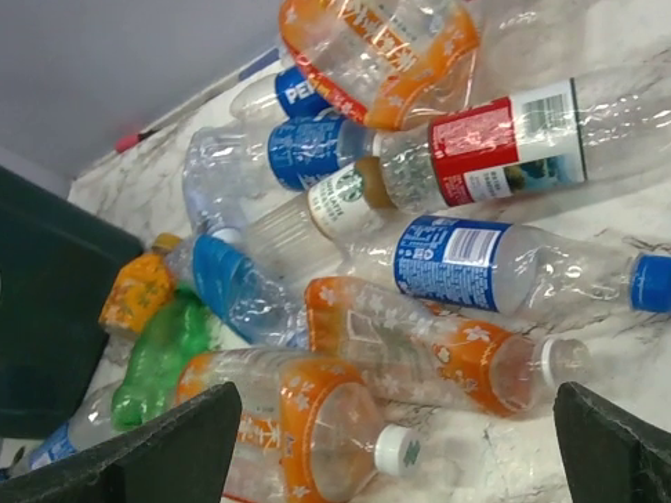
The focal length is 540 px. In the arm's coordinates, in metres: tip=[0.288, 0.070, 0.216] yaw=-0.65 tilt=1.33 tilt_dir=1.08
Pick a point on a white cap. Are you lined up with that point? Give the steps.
White cap: pixel (398, 448)
Going straight down, the gripper lands at: (598, 477)
Error right in the picture ≈ -0.098 m
Error up in the picture ≈ 0.018 m
Picture right, in the arm's axes = (cos(yaw), sin(yaw)) = (cos(-0.65), sin(-0.65)) = (0.796, -0.605)
Picture up, in the arm's axes = (-sin(yaw), cos(yaw)) = (0.605, 0.796)
Move = error right × picture right + error up × picture up = -0.098 × (0.796, -0.605) + 0.018 × (0.605, 0.796) = (-0.067, 0.074) m
Target = tip + move = (0.288, 0.070) + (-0.067, 0.074) = (0.221, 0.144) m
Distance to move = √((-0.067)² + 0.074²) = 0.100 m
Lined up (within 0.02 m)? 0.100 ≥ 0.02, so no
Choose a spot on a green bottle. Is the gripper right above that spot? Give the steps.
Green bottle: pixel (173, 337)
Going straight down, the gripper lands at: (598, 477)
Error right in the picture ≈ -0.378 m
Error up in the picture ≈ 0.157 m
Picture right, in the arm's axes = (cos(yaw), sin(yaw)) = (cos(-0.65), sin(-0.65)) = (0.796, -0.605)
Picture up, in the arm's axes = (-sin(yaw), cos(yaw)) = (0.605, 0.796)
Move = error right × picture right + error up × picture up = -0.378 × (0.796, -0.605) + 0.157 × (0.605, 0.796) = (-0.206, 0.354) m
Target = tip + move = (0.288, 0.070) + (-0.206, 0.354) = (0.082, 0.424) m
Distance to move = √((-0.206)² + 0.354²) = 0.410 m
Lined up (within 0.02 m)? 0.410 ≥ 0.02, so no
